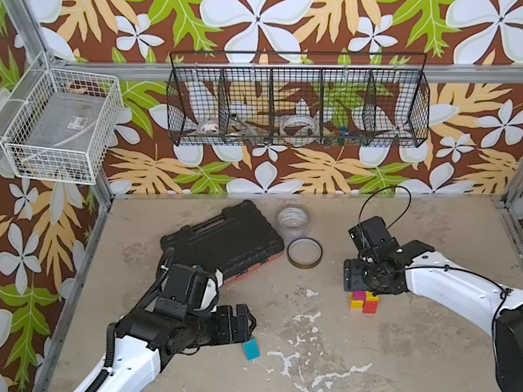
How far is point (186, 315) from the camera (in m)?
0.627
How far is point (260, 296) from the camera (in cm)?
103.6
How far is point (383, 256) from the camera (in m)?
0.697
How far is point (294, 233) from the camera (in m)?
1.119
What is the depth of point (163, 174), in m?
1.205
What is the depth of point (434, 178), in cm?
122.3
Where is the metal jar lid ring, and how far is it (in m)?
(301, 249), 1.105 m
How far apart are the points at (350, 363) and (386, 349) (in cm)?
8.9
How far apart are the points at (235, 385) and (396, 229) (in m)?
0.468
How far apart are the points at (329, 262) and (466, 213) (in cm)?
45.3
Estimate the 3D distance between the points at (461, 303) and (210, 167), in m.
0.819
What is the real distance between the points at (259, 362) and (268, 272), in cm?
23.4
